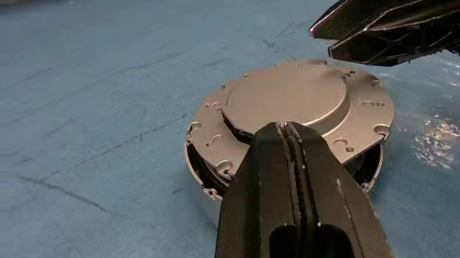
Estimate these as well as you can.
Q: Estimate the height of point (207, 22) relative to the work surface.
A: It's 0 mm up.
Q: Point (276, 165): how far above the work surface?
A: It's 82 mm up.
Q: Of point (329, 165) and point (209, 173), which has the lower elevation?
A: It's point (209, 173).
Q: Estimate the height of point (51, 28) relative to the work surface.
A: It's 0 mm up.
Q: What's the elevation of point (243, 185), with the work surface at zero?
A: Its height is 83 mm.
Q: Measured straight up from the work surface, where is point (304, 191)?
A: Its height is 82 mm.
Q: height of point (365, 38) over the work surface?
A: Its height is 74 mm.
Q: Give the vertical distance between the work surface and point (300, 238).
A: Its height is 79 mm.
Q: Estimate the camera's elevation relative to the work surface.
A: It's 138 mm up.
